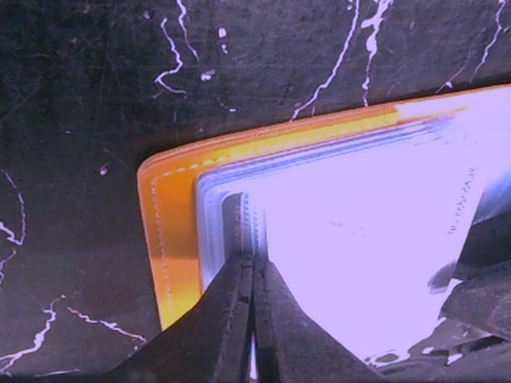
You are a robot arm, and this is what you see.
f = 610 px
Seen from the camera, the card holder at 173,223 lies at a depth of 14 cm.
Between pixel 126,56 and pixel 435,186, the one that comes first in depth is pixel 126,56.
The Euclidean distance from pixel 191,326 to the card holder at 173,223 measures 4 cm.
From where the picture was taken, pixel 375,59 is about 12 cm away.
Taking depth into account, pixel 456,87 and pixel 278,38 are 5 cm apart.
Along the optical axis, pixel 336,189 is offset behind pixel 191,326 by 4 cm.
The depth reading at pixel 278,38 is 11 cm.
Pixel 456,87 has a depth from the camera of 14 cm.
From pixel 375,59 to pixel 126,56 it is 5 cm.
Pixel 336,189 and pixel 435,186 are 3 cm apart.
